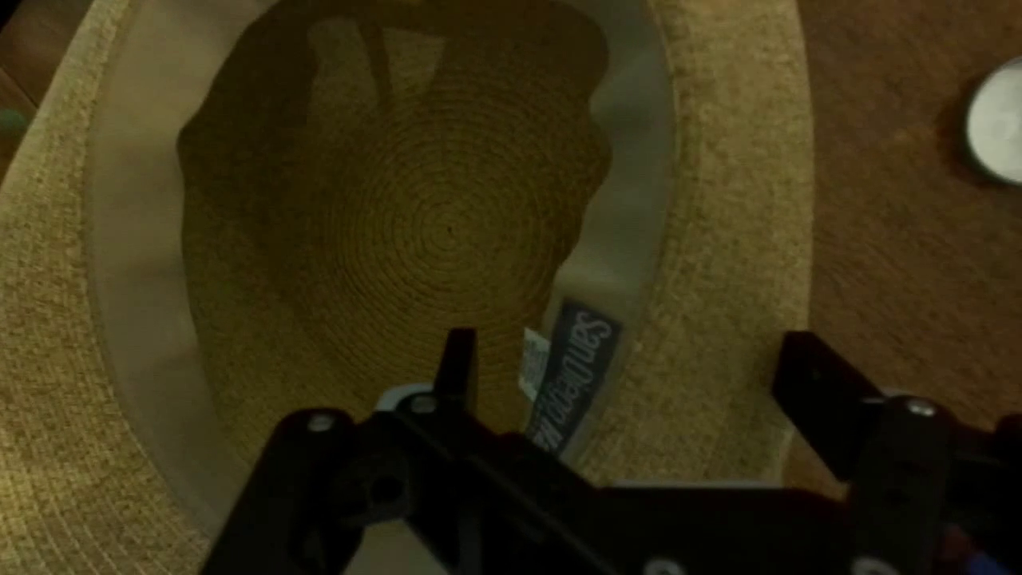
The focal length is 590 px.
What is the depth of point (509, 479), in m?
0.088
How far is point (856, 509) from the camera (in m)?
0.080
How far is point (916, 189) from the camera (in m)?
0.213
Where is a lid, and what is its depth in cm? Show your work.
Location: (998, 124)
Endpoints: (993, 71), (993, 176)
Size in the image = 176 - 71 = 105 px
Physical size: about 3.6 cm
Depth = focal length * physical size / size in the image = 590 * 3.6 / 105 = 20.2 cm
